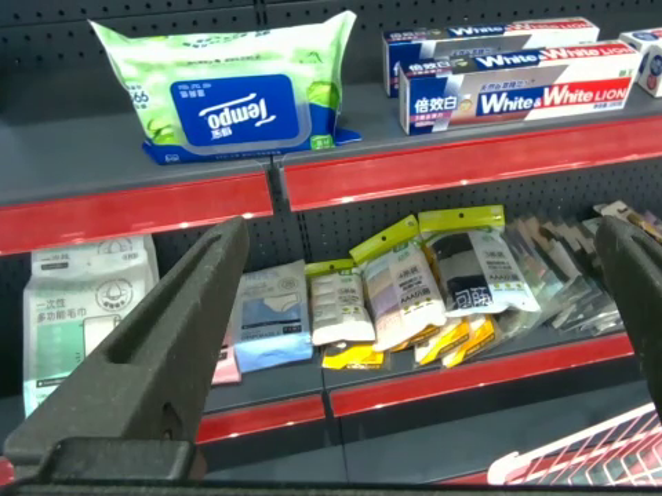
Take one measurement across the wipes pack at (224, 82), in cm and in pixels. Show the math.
Physical size: about 10.1 cm
Edges: (223, 34), (228, 158)
Apparent size = sqrt((228 - 223)^2 + (158 - 34)^2) = 124 px
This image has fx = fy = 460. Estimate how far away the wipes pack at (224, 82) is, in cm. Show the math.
Distance from the camera = focal length * physical size / apparent size = 460 * 10.1 / 124 = 37.5 cm
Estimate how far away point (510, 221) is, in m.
0.884
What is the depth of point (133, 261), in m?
0.725
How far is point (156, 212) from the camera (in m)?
0.402
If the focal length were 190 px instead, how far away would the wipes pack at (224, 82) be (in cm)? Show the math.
Distance from the camera = focal length * physical size / apparent size = 190 * 10.1 / 124 = 15.5 cm
